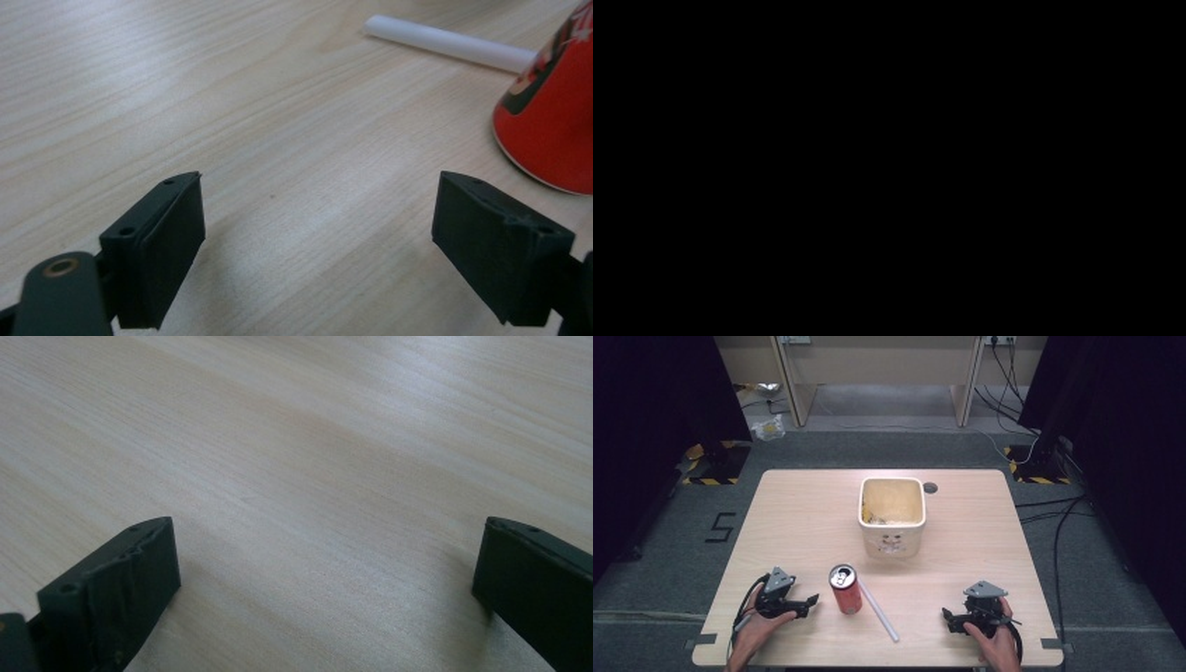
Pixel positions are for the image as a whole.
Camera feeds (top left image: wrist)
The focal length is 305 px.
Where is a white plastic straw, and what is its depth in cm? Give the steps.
Position in the image: (449, 42)
Edges: (446, 54), (451, 33)
Span in the image = sqrt((451 - 446)^2 + (54 - 33)^2) = 22 px
Real span: about 1.1 cm
Distance from the camera = focal length * real span / span in the image = 305 * 1.1 / 22 = 15.2 cm
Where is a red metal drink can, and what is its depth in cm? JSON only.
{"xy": [553, 118], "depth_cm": 10.9}
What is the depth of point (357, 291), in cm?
10.1
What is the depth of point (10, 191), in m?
0.118
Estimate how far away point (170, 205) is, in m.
0.074
